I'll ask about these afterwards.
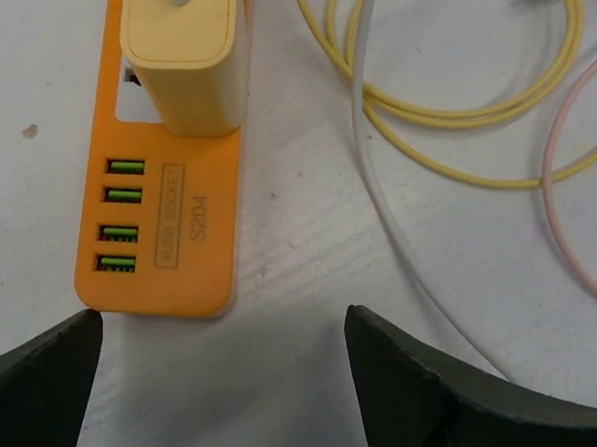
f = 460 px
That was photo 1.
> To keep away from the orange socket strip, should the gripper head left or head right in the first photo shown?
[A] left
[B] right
B
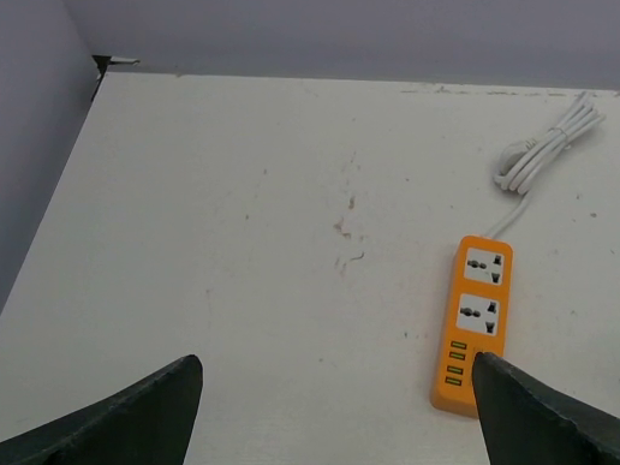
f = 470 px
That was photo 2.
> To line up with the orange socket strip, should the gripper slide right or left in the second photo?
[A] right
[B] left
A
